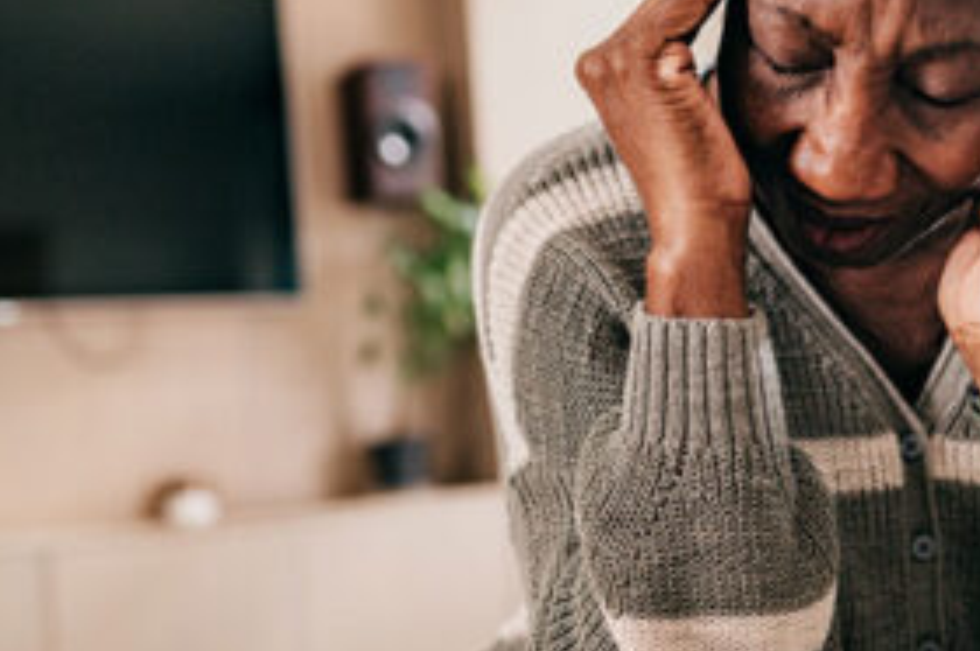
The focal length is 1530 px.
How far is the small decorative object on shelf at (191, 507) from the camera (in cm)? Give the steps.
Opposite edges: (148, 506), (224, 506)
Real size ~ 16.5 cm
Size in the image = 224 - 148 = 76 px
Depth = focal length * real size / size in the image = 1530 * 16.5 / 76 = 332.2 cm
